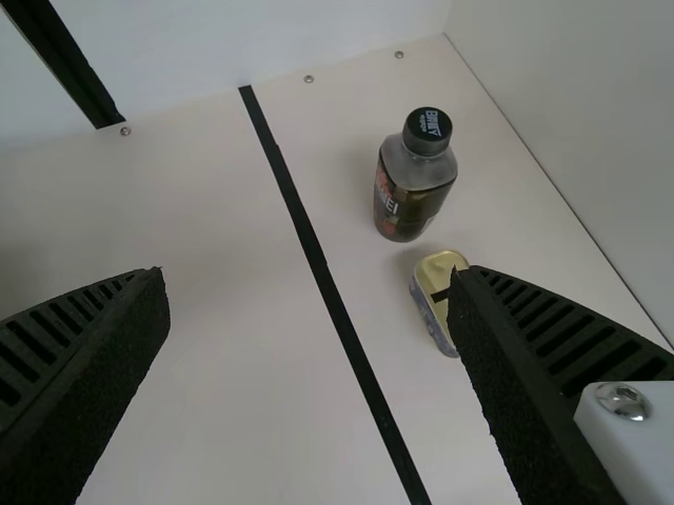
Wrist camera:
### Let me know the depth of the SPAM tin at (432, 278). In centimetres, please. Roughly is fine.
Close to 41 cm.

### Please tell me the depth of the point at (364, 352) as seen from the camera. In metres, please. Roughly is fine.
Depth: 0.42 m.

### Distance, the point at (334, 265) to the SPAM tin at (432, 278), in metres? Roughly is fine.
roughly 0.11 m

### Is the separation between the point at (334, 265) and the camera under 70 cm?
yes

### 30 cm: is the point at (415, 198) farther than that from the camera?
yes

